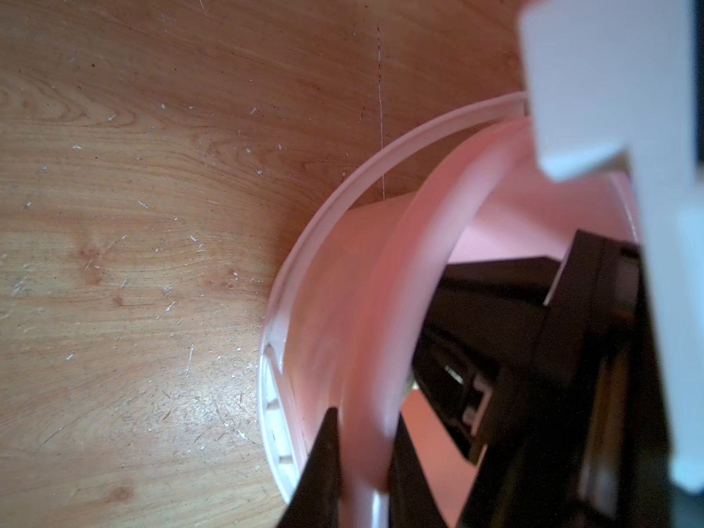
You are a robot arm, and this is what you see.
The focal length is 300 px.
The additional distance from the camera to pixel [231, 414], beyond pixel [63, 331], is 5.5 centimeters.
Pixel [120, 337] sits 23.1 centimeters from the camera.
Pixel [159, 488] appears at a camera distance of 25.4 centimeters.
The distance separating pixel [159, 488] and pixel [231, 414] is roughly 7.2 centimeters.
Pixel [201, 291] is at a depth of 25.1 centimeters.
The direct distance between pixel [201, 291] and pixel [185, 483] works out to 15.5 centimeters.
The scene depth at pixel [278, 142] is 26.4 centimeters.
